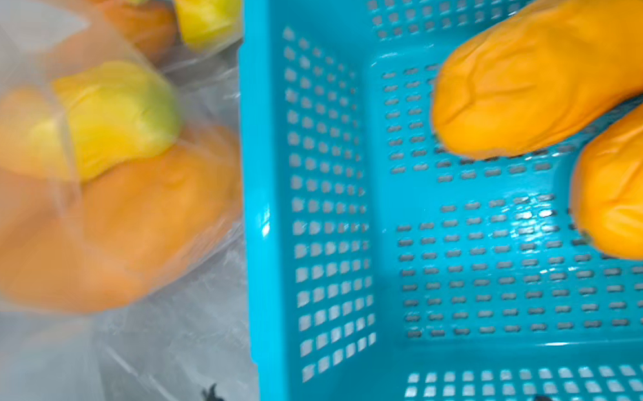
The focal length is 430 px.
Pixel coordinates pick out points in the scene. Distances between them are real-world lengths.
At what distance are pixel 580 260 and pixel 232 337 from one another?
9.30 inches

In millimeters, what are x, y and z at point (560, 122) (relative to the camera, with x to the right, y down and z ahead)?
(126, -38, 211)

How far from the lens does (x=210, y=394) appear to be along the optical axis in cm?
32.5

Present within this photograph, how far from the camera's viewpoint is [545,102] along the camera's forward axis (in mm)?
207

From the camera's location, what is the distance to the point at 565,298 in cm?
24.6

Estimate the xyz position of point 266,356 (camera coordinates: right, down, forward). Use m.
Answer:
(-0.022, 0.062, 0.195)

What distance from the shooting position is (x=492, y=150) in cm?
22.1

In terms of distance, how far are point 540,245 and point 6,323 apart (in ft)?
1.353

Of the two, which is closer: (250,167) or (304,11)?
(250,167)

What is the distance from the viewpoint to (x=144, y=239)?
262 mm

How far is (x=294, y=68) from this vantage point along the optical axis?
225 millimetres

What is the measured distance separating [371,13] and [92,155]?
0.173m

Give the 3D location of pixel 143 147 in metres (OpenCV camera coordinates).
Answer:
(-0.093, -0.028, 0.248)

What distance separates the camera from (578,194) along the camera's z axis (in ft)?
0.690

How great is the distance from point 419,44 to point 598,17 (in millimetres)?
111

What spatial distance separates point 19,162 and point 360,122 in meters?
0.194

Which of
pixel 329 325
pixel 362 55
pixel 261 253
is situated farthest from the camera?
pixel 362 55

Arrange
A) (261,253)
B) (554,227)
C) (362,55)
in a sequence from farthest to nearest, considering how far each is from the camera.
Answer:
(362,55) > (554,227) > (261,253)

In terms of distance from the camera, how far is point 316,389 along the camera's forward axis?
0.691ft

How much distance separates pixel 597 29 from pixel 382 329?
20.2cm

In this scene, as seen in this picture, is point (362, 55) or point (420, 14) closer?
point (420, 14)

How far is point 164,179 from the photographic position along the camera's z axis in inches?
10.26

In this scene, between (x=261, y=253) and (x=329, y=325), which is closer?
(x=261, y=253)
